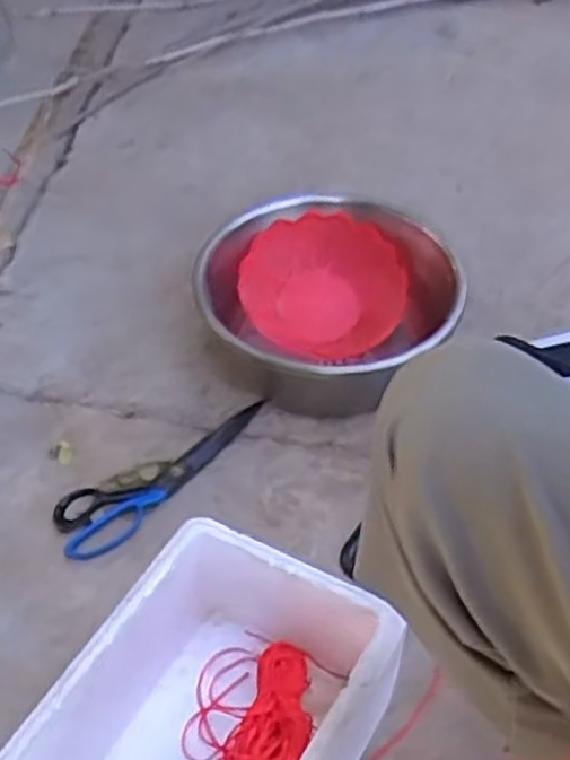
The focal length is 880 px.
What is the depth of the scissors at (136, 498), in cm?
101.3
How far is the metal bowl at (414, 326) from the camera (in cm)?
109.7
